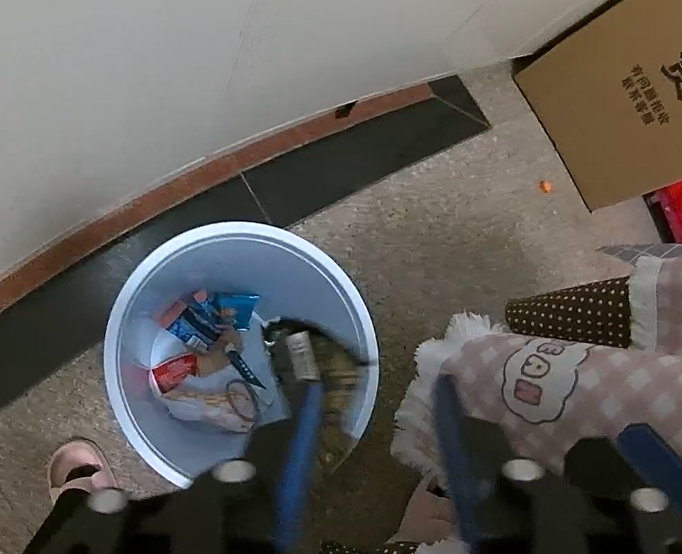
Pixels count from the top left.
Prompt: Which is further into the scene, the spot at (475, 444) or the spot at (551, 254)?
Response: spot at (551, 254)

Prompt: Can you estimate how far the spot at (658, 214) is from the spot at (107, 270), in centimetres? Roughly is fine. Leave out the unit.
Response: 159

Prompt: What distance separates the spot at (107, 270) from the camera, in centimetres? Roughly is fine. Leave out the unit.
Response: 55

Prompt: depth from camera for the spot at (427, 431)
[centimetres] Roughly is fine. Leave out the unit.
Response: 40

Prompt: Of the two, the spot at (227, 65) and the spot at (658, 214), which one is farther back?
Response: spot at (658, 214)

